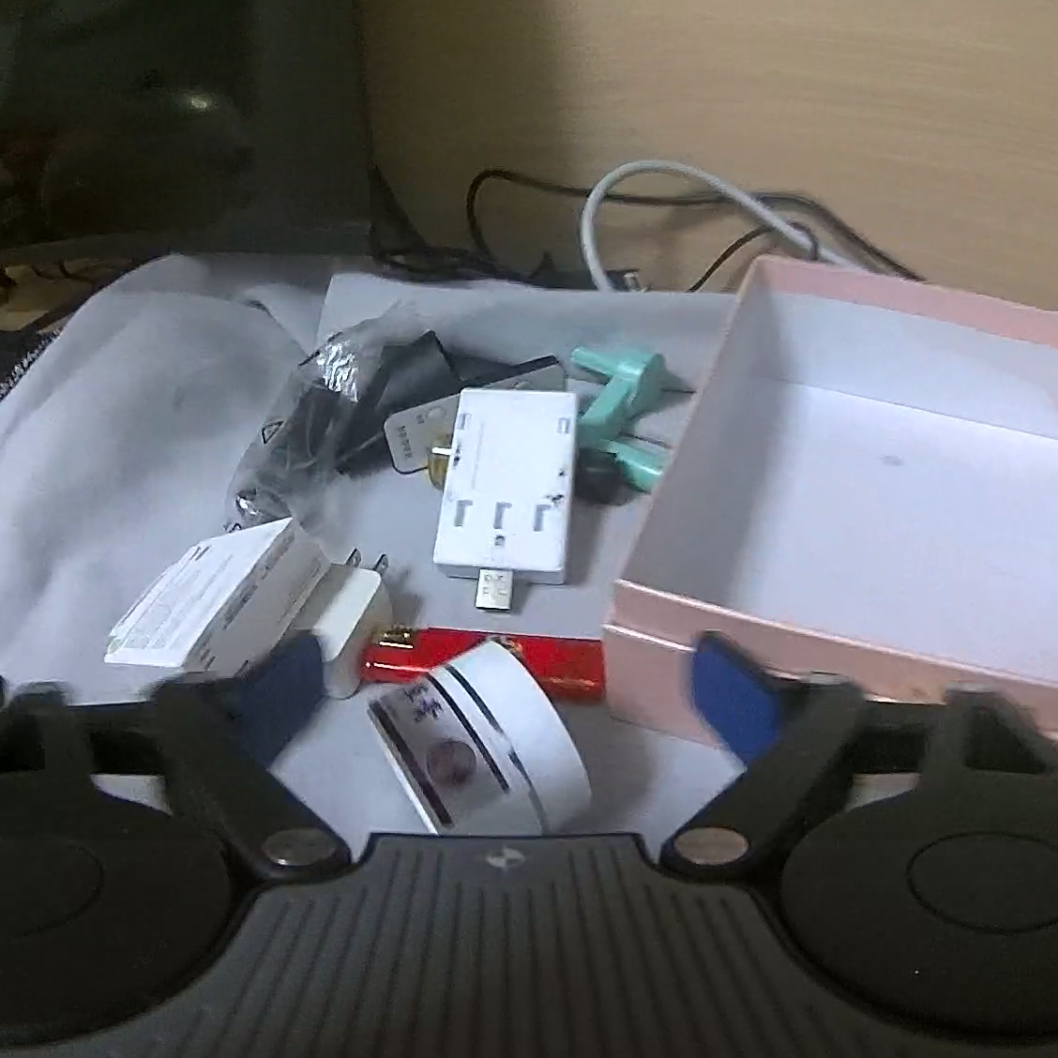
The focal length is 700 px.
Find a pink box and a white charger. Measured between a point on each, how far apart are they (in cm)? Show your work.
Pink box: pixel (914, 488), depth ≈ 26.2 cm
White charger: pixel (507, 488), depth ≈ 26.7 cm
Difference in the image plane ≈ 17.4 cm
Depth difference = 26.7 − 26.2 = 0.5 cm
Total distance = √(difference in the image plane² + depth difference²) = √(17.4² + 0.5²) = 17.4 cm
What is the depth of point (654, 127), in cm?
38.3
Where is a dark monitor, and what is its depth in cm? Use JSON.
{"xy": [132, 38], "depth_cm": 34.3}
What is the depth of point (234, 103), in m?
0.34
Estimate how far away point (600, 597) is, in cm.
25.6
